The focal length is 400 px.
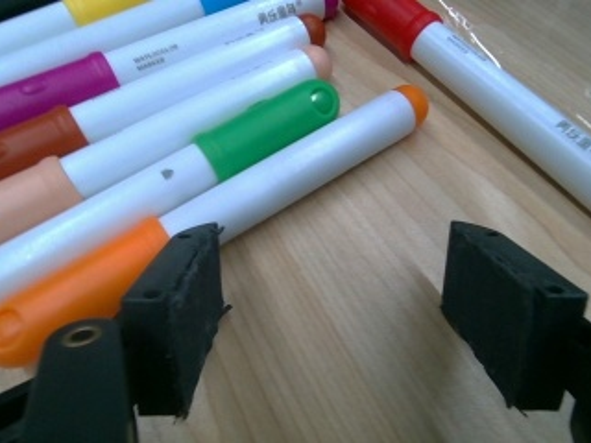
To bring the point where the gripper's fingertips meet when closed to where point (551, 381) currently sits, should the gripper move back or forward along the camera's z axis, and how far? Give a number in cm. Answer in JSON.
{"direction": "back", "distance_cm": 4.8}

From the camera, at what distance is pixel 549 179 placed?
12.6 centimetres

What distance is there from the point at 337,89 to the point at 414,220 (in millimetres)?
57

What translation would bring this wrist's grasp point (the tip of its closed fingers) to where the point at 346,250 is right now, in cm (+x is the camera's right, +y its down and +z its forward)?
(0.4, 0.2, 0.2)

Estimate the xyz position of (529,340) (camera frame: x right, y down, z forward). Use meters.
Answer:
(0.037, 0.019, 0.063)

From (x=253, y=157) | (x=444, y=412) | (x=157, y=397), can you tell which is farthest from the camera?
(x=253, y=157)

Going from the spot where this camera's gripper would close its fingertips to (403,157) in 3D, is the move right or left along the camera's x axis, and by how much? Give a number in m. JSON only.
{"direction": "right", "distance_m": 0.025}

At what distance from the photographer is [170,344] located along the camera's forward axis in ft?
0.20

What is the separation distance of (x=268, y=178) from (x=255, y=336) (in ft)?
0.14

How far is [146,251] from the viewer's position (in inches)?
3.63

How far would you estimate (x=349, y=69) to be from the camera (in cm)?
14.8

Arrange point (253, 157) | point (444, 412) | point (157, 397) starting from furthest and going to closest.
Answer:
point (253, 157) > point (444, 412) > point (157, 397)

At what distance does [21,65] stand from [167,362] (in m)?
0.12

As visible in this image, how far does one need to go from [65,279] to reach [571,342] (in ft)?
0.35

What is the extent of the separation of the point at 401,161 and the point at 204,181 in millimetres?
62

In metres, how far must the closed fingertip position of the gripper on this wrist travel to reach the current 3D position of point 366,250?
0.01

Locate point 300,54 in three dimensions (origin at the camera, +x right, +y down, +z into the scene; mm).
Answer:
(2, -58, 138)

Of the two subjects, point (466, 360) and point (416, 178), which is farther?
point (416, 178)

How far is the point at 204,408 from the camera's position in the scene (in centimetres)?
9.5

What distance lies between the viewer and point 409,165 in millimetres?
128

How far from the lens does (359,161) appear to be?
0.406 ft

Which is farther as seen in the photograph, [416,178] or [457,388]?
[416,178]

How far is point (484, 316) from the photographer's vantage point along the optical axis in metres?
0.07

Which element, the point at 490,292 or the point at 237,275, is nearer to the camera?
the point at 490,292

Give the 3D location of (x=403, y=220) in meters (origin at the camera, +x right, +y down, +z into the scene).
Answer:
(0.032, 0.000, 0.118)

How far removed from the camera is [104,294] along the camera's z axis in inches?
3.52

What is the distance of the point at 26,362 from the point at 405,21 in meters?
0.15
